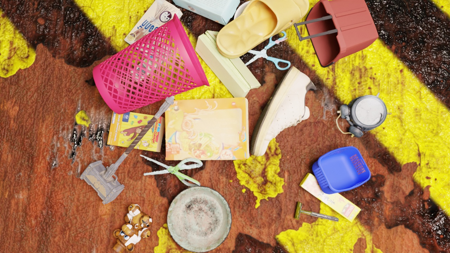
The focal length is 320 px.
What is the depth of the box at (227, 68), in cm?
81.3
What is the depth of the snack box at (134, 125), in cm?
82.3
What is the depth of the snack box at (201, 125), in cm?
78.2
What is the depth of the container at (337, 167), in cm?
76.3
